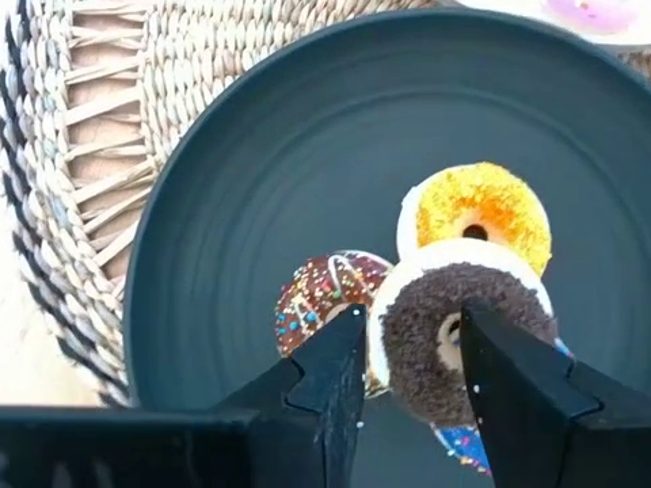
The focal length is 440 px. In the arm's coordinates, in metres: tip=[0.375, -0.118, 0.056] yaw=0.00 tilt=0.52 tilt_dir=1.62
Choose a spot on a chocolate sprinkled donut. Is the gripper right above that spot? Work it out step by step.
Chocolate sprinkled donut: at (316, 292)
Spot straight below the gripper: (401, 325)
Offset right in the image ≈ -0.024 m
Offset up in the image ≈ 0.010 m
Image right, in the arm's axes = (cos(yaw), sin(yaw)) = (cos(0.00), sin(0.00)) = (1.000, 0.000)
Image up, in the arm's axes = (-sin(yaw), cos(yaw)) = (0.000, 1.000)
Move = offset right × image right + offset up × image up = -0.024 × (1.000, 0.000) + 0.010 × (0.000, 1.000) = (-0.024, 0.010) m
New position = tip + move = (0.375, -0.118) + (-0.024, 0.010) = (0.351, -0.108) m
Distance to move = √((-0.024)² + 0.010²) = 0.026 m
Lined up (within 0.02 m)? 0.026 ≥ 0.02, so no
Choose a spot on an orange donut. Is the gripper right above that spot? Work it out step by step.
Orange donut: at (472, 217)
Spot straight below the gripper: (401, 325)
Offset right in the image ≈ 0.025 m
Offset up in the image ≈ 0.033 m
Image right, in the arm's axes = (cos(yaw), sin(yaw)) = (cos(0.00), sin(0.00)) = (1.000, 0.000)
Image up, in the arm's axes = (-sin(yaw), cos(yaw)) = (0.000, 1.000)
Move = offset right × image right + offset up × image up = 0.025 × (1.000, 0.000) + 0.033 × (0.000, 1.000) = (0.025, 0.033) m
New position = tip + move = (0.375, -0.118) + (0.025, 0.033) = (0.400, -0.085) m
Distance to move = √(0.025² + 0.033²) = 0.041 m
Lined up (within 0.02 m)? 0.041 ≥ 0.02, so no
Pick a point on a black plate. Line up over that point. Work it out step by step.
Black plate: at (235, 204)
Spot straight below the gripper: (401, 325)
Offset right in the image ≈ -0.055 m
Offset up in the image ≈ 0.042 m
Image right, in the arm's axes = (cos(yaw), sin(yaw)) = (cos(0.00), sin(0.00)) = (1.000, 0.000)
Image up, in the arm's axes = (-sin(yaw), cos(yaw)) = (0.000, 1.000)
Move = offset right × image right + offset up × image up = -0.055 × (1.000, 0.000) + 0.042 × (0.000, 1.000) = (-0.055, 0.042) m
New position = tip + move = (0.375, -0.118) + (-0.055, 0.042) = (0.320, -0.076) m
Distance to move = √((-0.055)² + 0.042²) = 0.069 m
Lined up before the move (within 0.02 m)? 0.069 ≥ 0.02, so no
